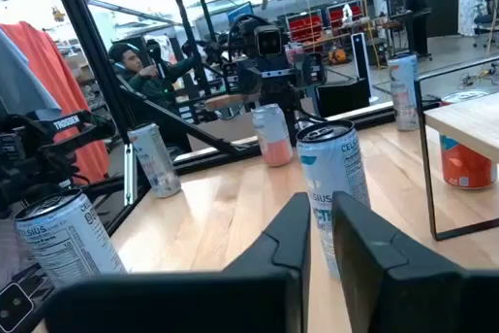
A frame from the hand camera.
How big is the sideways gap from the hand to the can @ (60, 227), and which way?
left: 0.214 m
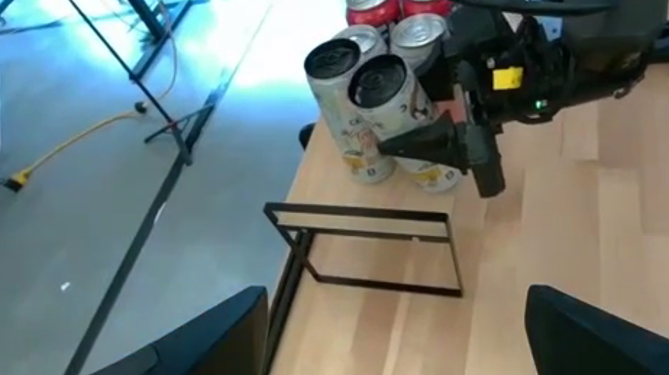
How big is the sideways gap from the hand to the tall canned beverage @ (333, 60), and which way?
left: 0.025 m
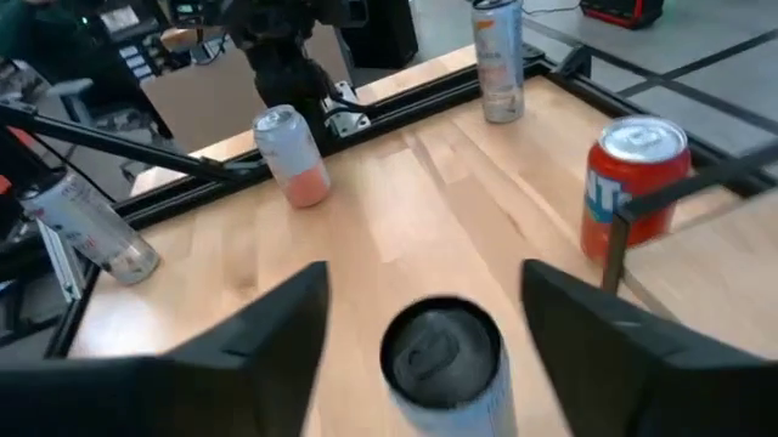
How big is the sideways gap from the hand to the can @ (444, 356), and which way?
right: 0.013 m
